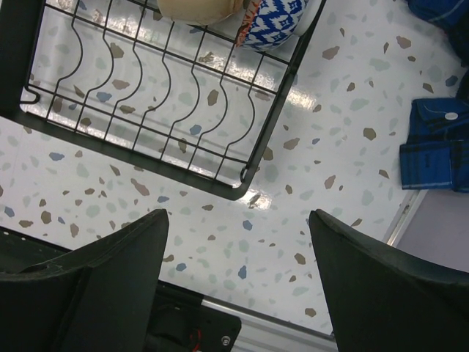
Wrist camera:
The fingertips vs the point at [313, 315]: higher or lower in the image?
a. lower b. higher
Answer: b
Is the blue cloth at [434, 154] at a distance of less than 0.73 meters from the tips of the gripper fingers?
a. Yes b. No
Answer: a
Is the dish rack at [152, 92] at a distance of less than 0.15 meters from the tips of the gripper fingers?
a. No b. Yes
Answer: a
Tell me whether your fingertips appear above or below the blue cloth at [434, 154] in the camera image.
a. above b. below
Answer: b
